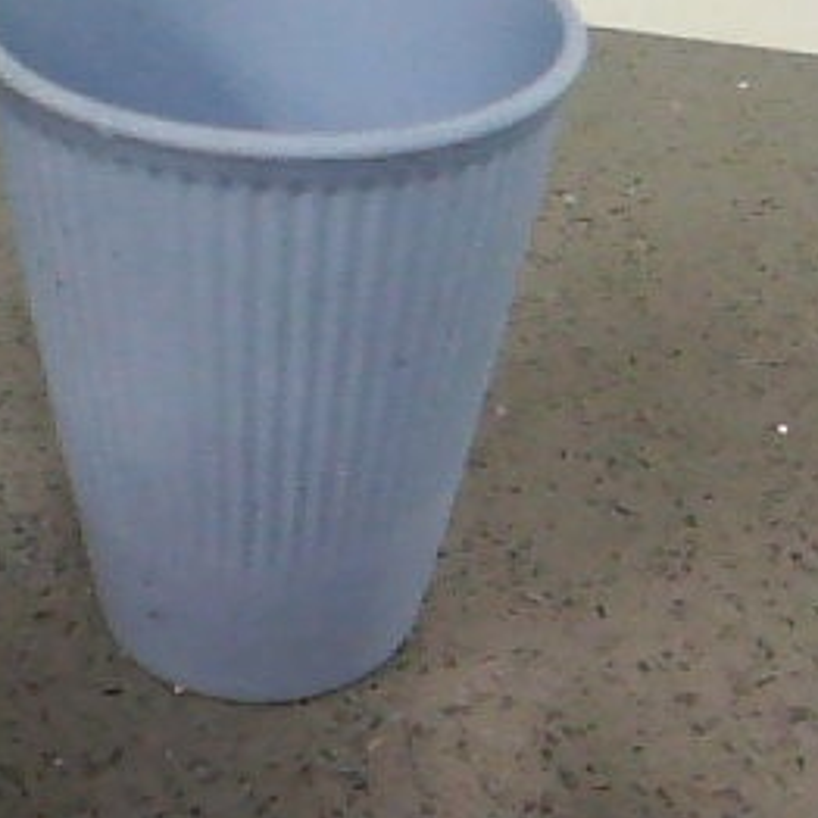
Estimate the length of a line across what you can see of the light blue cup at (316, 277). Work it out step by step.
Actual span ≈ 6.9 cm
Edge pixels: (41, 342), (527, 228)
Apparent span = √((527 - 41)² + (342 - 228)²) = 499 px
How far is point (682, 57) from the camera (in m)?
0.459
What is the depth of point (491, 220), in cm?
18.7
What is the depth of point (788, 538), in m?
0.287
